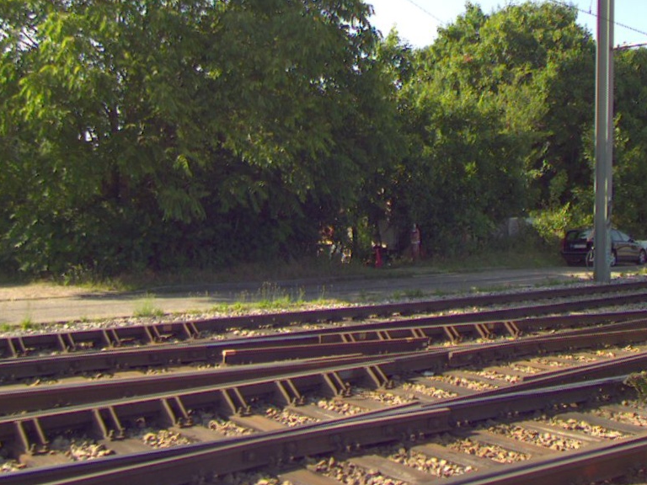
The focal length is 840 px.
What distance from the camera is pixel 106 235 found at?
64.1ft

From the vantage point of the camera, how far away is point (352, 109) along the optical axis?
68.1ft

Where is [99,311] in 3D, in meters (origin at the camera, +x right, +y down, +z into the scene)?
(-3.66, 1.08, 13.46)

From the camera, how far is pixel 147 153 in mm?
18204

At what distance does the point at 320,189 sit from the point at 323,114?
6.80 ft

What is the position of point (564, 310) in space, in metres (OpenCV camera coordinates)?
(4.21, 1.14, 15.08)

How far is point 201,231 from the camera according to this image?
20436 millimetres

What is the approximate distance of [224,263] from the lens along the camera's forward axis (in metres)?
21.6

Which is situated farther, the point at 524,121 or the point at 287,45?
the point at 524,121

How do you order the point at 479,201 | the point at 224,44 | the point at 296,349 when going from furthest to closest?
the point at 479,201 → the point at 224,44 → the point at 296,349

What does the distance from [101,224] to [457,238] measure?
1505 cm

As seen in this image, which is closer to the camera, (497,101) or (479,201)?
(479,201)

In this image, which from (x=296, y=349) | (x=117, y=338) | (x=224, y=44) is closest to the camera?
(x=296, y=349)

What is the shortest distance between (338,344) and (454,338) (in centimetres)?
221

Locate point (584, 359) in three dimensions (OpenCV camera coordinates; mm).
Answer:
(2990, 1300, 9923)

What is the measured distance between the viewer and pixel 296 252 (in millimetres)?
23852

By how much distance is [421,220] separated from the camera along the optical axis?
31.1 metres

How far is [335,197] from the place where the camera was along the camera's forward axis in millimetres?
21869

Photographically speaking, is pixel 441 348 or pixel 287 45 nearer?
pixel 441 348

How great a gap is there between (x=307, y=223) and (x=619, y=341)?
12758 millimetres

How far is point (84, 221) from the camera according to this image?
19.6m

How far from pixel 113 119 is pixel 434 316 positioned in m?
12.5

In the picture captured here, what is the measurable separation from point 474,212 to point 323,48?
13.9 metres
